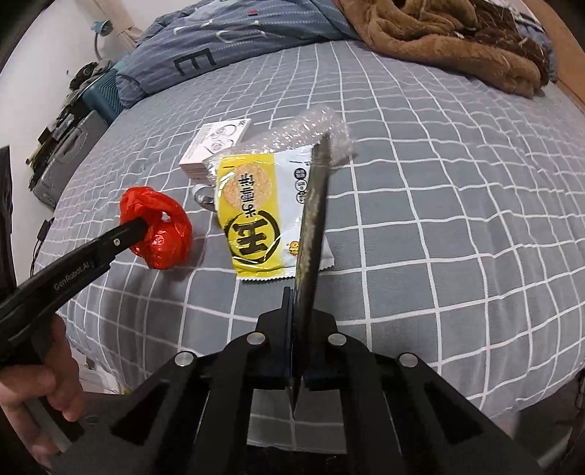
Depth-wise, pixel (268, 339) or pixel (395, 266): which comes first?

Pixel (268, 339)

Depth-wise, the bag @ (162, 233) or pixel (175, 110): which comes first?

The bag @ (162, 233)

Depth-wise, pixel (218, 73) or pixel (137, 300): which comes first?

Pixel (137, 300)

